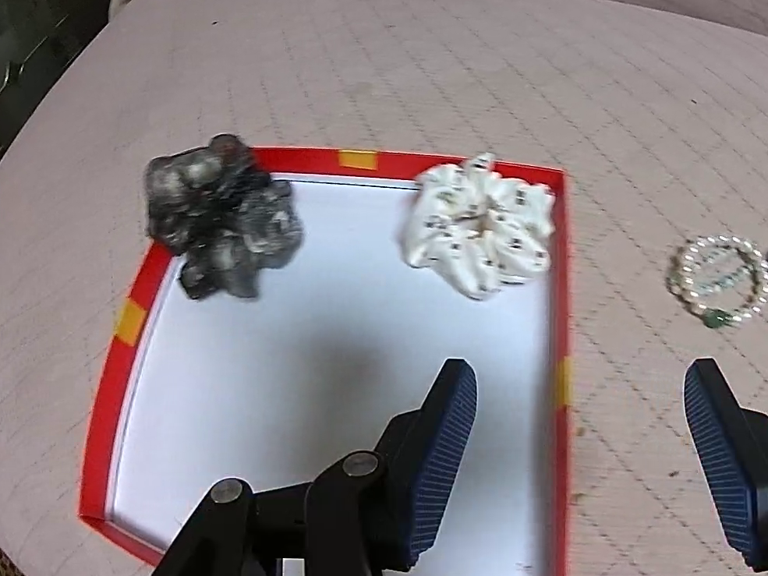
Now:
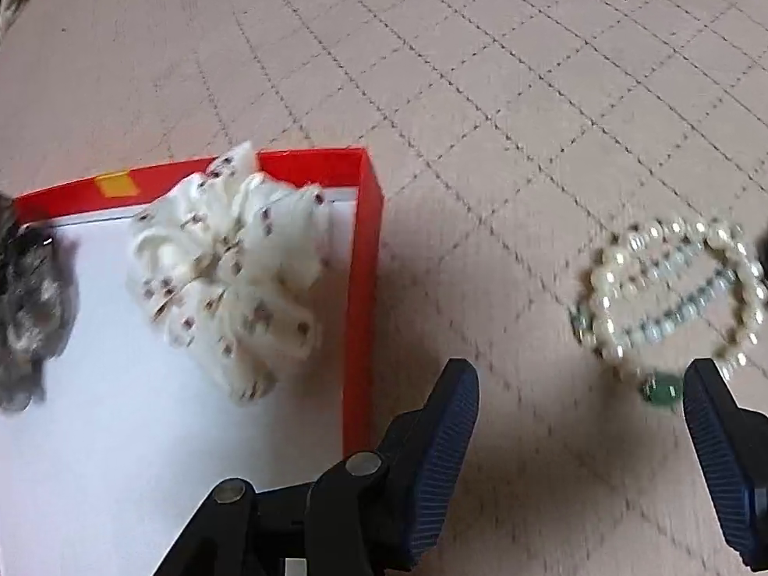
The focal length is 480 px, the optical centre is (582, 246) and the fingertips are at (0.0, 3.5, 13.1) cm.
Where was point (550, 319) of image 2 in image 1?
[655, 278]
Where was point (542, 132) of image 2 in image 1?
[647, 180]
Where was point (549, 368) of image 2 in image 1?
[655, 302]
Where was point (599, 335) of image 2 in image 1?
[682, 287]
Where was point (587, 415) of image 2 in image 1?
[674, 328]
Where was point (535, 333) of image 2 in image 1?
[647, 284]
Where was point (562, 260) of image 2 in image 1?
[660, 249]
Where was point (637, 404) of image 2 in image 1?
[701, 326]
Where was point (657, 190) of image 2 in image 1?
[712, 220]
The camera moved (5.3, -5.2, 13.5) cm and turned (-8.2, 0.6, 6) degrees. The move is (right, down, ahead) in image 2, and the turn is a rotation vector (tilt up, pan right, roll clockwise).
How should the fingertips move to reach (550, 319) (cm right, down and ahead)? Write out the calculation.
Match in image 1: (655, 278)
Lens distortion: small
With the camera's turn undone = (655, 278) rotated by (8.2, -0.6, -6) degrees = (649, 202)
Disparity in y = 202 − 319 = -117 px
Pixels from centre = 202 − 246 = -44 px
Depth = (focal length × move down − pixels from centre × move ahead) ÷ disparity = (480 × (-5.2) − (-44) × 13.5) ÷ (-117) = (-2496 − (-594)) ÷ (-117) = -1902 ÷ (-117) = 16.3 cm
Right of the camera = (x − centre x) × depth ÷ focal length = (550 − 582) × 16.3 ÷ 480 = -1.1 cm
Down from the camera = (y − centre y) × depth ÷ focal length = (319 − 246) × 16.3 ÷ 480 = 2.5 cm
Offset = (right, down, depth) − fingertips = (-1.1, 2.5, 16.3) − (0.0, 3.5, 13.1) = (-1.1, -1.0, 3.2) cm
Would closing now pinch that exact spot? no
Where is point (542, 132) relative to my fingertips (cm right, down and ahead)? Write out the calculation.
Match in image 1: (647, 180)
Lens distortion: small
With the camera's turn undone = (647, 180) rotated by (8.2, -0.6, -6) degrees = (633, 102)
Disparity in x = 633 − 542 = 91 px
Pixels from centre = 633 − 582 = 51 px
Depth = (focal length × move right − pixels from centre × move ahead) ÷ disparity = (480 × 5.3 − 51 × 13.5) ÷ 91 = (2544 − 688.5) ÷ 91 = 1855.5 ÷ 91 = 20.4 cm
Right of the camera = (x − centre x) × depth ÷ focal length = (542 − 582) × 20.4 ÷ 480 = -1.7 cm
Down from the camera = (y − centre y) × depth ÷ focal length = (132 − 246) × 20.4 ÷ 480 = -4.8 cm
Offset = (right, down, depth) − fingertips = (-1.7, -4.8, 20.4) − (0.0, 3.5, 13.1) = (-1.7, -8.3, 7.3) cm
Would closing now pinch that exact spot? no
